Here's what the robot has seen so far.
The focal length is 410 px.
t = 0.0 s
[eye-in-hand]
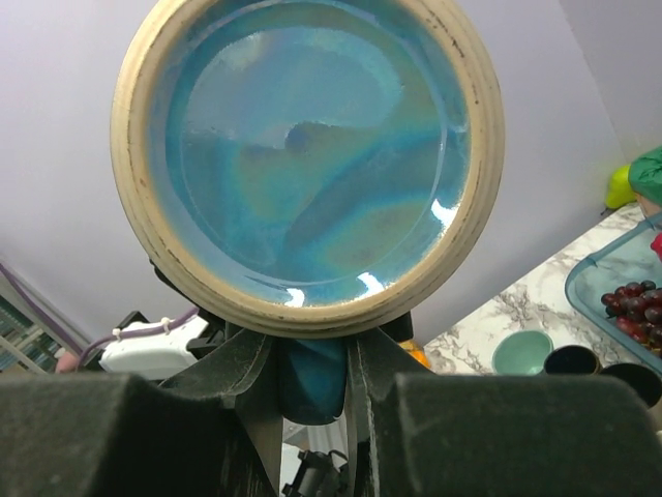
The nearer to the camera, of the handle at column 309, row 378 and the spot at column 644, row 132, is the handle at column 309, row 378.
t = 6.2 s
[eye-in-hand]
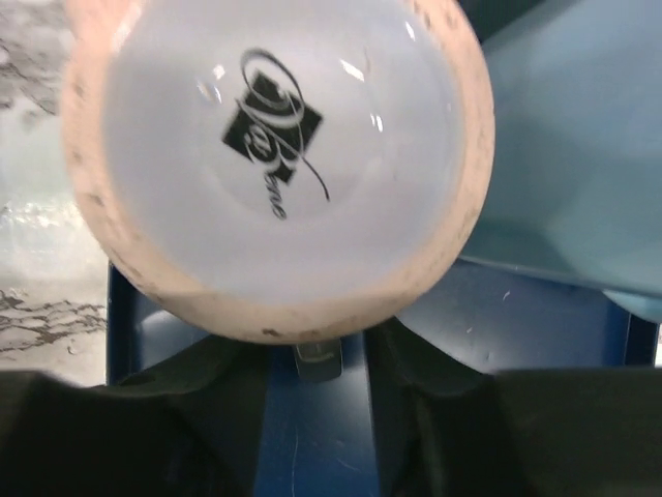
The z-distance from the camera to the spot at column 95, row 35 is 2.6 in.
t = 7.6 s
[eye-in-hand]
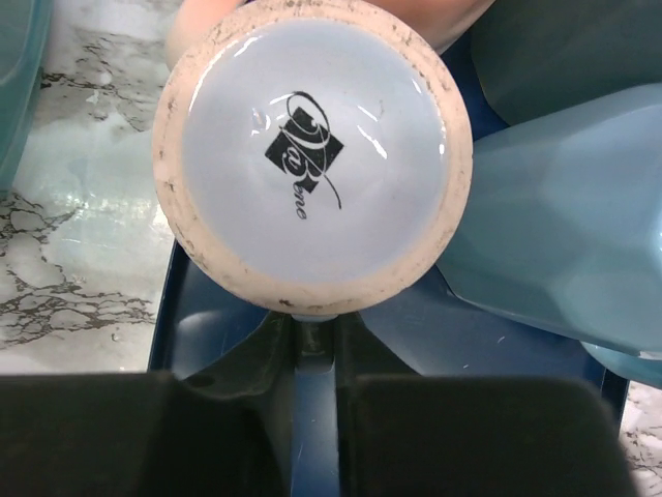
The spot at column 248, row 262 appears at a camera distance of 3.2 in.
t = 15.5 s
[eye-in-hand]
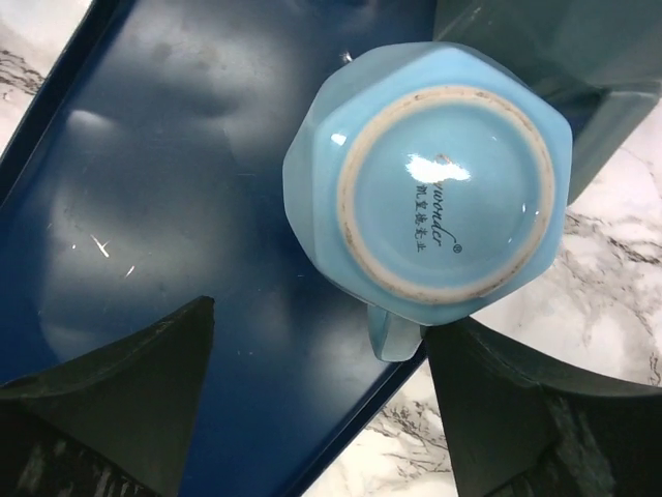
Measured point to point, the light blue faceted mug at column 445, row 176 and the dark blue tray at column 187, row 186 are 5.7 in apart.
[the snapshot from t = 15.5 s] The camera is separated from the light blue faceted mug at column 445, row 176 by 3.4 in.
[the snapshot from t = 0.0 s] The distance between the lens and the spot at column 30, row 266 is 27.1 in.
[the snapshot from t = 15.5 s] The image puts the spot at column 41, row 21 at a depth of 7.0 in.
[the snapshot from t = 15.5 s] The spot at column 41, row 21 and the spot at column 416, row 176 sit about 7.6 in from each other.
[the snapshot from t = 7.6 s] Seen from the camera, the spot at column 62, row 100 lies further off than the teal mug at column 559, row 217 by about 2.4 in.
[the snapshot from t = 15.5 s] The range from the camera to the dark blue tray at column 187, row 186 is 7.7 in.
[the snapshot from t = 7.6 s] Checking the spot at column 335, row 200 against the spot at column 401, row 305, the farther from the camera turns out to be the spot at column 401, row 305.
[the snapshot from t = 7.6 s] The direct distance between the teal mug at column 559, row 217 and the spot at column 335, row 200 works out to 2.3 in.
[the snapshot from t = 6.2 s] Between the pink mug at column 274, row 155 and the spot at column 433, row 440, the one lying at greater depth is the pink mug at column 274, row 155.
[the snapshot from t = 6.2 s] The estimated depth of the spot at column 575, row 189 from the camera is 2.9 in.
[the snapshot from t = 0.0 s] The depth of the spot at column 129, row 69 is 3.3 in.
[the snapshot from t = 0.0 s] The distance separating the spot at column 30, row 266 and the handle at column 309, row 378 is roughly 30.5 in.
